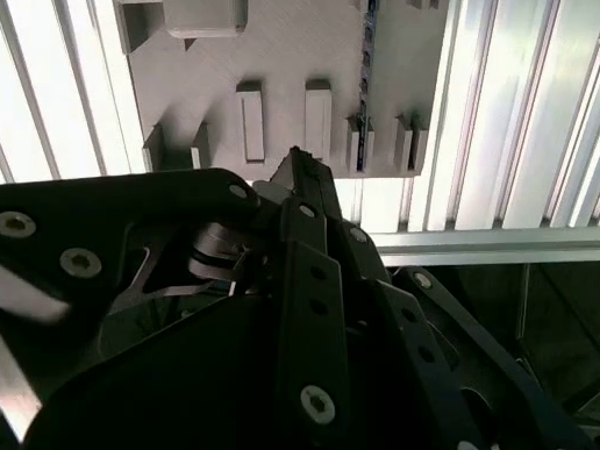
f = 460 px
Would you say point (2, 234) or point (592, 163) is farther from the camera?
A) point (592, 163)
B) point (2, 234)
A
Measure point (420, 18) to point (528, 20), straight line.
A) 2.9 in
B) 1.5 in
A
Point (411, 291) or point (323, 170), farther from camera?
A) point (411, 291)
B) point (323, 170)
B
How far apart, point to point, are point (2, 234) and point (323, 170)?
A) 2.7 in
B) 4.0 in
B
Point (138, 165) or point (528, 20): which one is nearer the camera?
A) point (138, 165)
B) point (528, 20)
B
